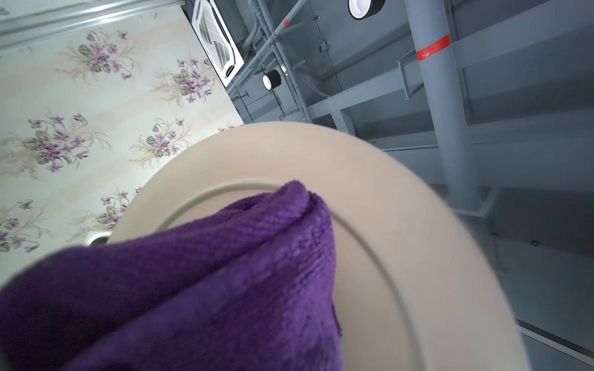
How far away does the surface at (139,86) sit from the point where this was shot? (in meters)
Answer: It's 0.586 meters away.
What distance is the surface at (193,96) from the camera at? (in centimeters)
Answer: Maybe 66.0 centimeters.
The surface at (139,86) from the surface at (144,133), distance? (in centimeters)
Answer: Roughly 12.4 centimeters in a straight line.
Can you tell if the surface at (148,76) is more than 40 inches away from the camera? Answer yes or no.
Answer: No
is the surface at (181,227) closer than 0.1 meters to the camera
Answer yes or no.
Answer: Yes
